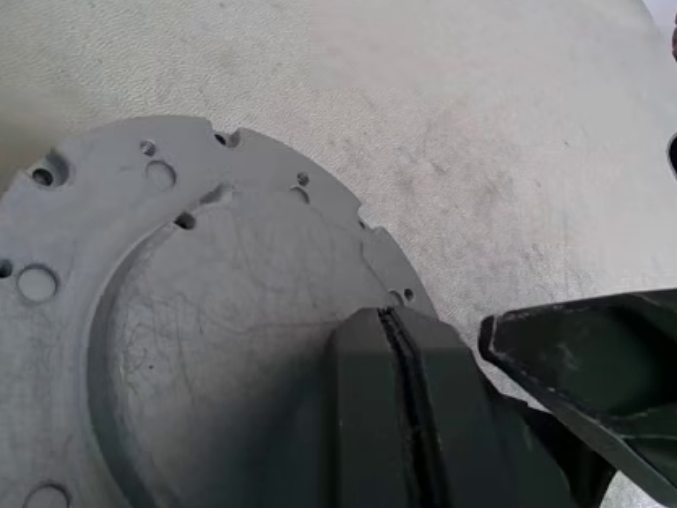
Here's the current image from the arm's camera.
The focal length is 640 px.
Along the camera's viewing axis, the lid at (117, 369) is 8.3 centimeters out.
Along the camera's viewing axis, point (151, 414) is 8.4 centimeters out.
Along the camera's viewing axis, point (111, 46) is 14.3 centimeters out.
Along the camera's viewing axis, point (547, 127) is 30.1 centimeters out.
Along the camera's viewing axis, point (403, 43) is 23.7 centimeters out.
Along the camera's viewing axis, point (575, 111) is 33.4 centimeters out.
